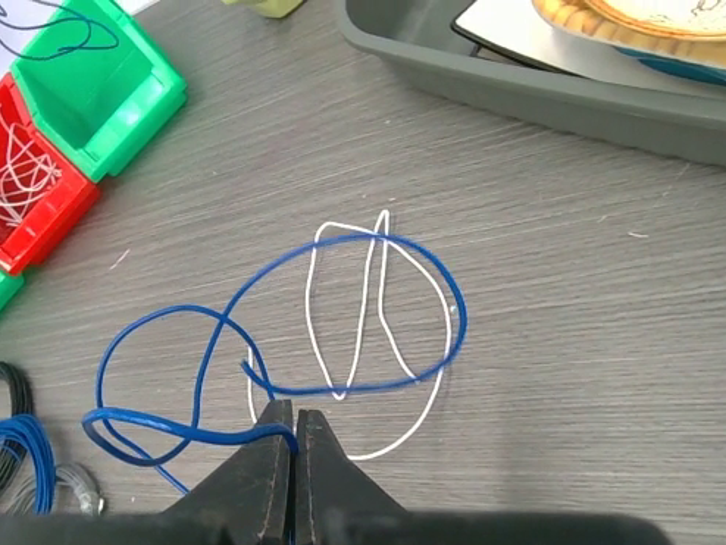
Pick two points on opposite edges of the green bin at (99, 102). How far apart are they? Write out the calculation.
Actual span ≈ 12.0 cm
Opposite edges: (46, 135), (143, 32)
Apparent span = √((143 - 46)² + (135 - 32)²) = 141 px
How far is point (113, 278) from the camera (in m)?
0.496
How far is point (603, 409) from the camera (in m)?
0.260
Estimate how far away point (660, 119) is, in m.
0.235
